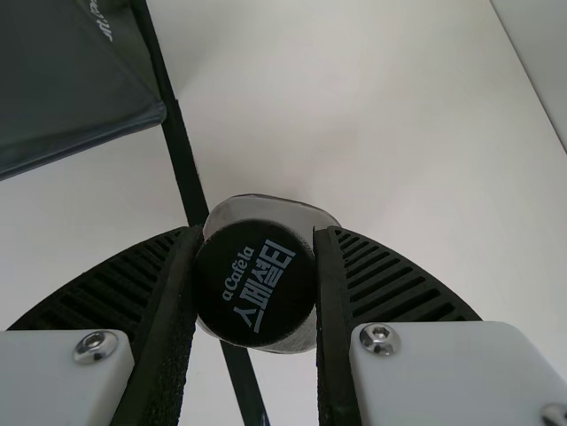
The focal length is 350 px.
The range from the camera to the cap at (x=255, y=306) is 4.0 in.
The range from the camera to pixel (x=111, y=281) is 3.4 in.
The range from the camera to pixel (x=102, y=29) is 7.8 in.
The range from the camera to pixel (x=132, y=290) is 3.3 in.
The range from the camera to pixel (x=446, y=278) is 10.7 in.
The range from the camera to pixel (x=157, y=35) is 12.5 in.
